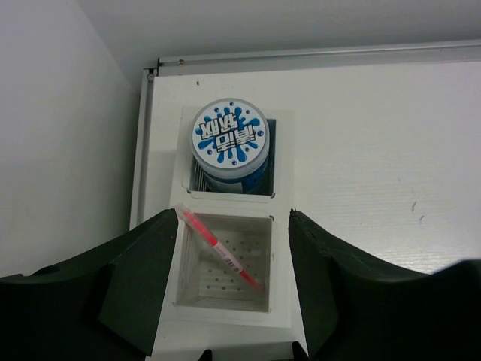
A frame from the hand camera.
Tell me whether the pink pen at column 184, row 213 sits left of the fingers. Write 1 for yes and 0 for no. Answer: 1
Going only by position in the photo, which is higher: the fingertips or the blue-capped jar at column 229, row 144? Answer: The blue-capped jar at column 229, row 144.
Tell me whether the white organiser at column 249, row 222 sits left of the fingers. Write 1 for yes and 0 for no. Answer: 0
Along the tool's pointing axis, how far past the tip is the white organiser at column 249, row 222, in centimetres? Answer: 6.5 cm.
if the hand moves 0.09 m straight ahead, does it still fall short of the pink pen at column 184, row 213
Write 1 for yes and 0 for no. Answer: 0
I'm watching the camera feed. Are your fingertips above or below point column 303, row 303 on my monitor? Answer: Above.
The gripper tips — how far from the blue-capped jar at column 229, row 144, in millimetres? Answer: 93 mm.
